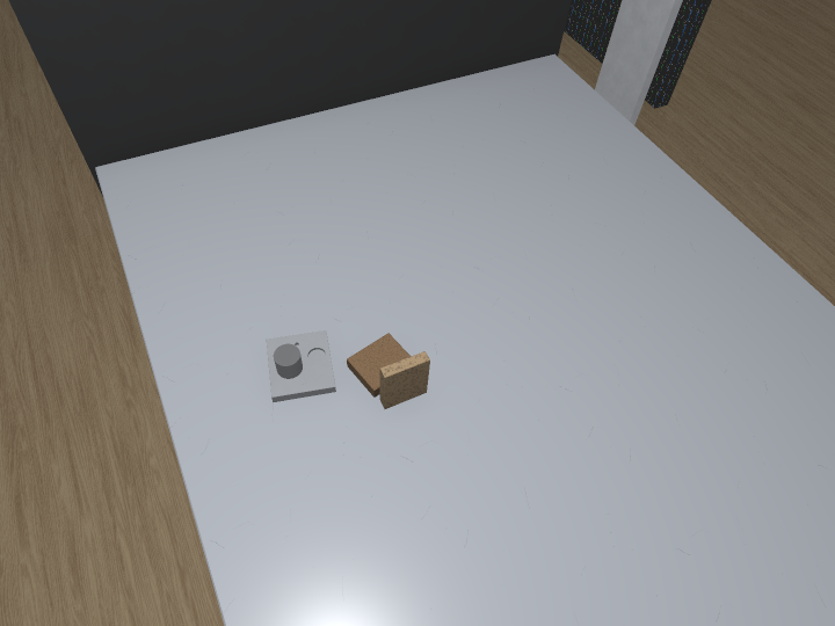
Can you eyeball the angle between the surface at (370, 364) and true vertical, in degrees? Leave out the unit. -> 90
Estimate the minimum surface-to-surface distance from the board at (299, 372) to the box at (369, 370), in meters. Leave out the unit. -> 0.022
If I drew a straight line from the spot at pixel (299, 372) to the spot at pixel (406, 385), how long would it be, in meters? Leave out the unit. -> 0.162
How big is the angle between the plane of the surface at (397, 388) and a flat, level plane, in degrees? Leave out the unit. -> 90
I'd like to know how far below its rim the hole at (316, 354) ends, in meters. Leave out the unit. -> 0.005
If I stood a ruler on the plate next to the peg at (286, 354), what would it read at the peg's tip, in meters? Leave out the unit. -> 0.035
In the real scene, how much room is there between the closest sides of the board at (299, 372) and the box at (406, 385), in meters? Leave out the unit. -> 0.066
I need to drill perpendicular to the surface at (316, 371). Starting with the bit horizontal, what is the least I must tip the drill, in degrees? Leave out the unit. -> 90
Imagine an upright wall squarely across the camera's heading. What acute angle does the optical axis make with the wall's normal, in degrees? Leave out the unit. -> 53
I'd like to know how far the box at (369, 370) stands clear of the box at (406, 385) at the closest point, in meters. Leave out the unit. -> 0.009
